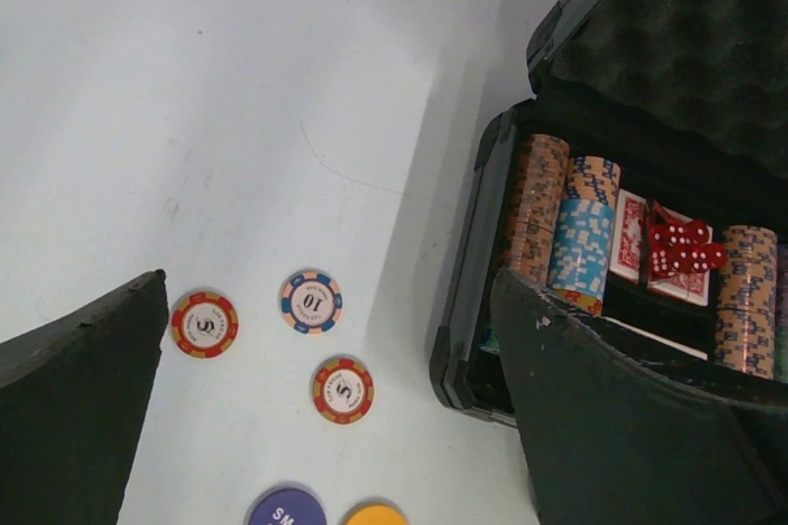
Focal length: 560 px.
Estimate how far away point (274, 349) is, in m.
0.35
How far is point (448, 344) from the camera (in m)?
0.35
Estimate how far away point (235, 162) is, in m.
0.37
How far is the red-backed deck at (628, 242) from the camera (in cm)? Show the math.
Actual size ≈ 6.6 cm
Edge pixels: (624, 278), (634, 194)
Size in the image = √((634 - 624)² + (278 - 194)²) = 85 px
Distance from the camera = focal length · actual size / size in the image = 560 · 6.6 / 85 = 43.5 cm
